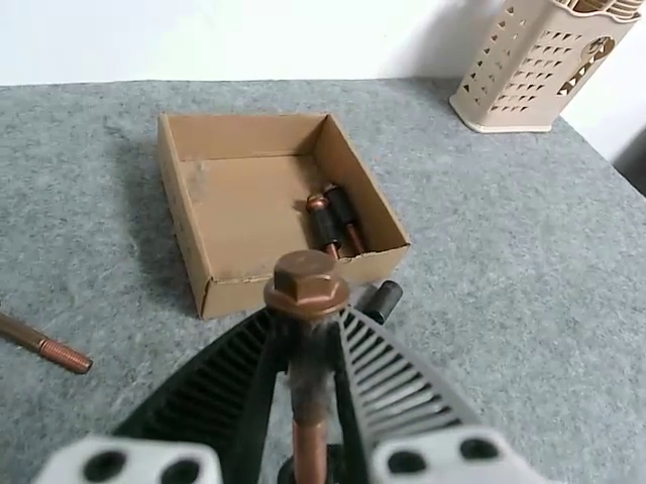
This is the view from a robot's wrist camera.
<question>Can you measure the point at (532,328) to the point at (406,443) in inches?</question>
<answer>I get 13.7 inches.</answer>
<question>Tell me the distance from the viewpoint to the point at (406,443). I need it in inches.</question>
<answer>Approximately 3.2 inches.</answer>
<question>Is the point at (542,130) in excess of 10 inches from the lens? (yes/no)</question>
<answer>yes</answer>
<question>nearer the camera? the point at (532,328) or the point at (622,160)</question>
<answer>Going with the point at (532,328).</answer>
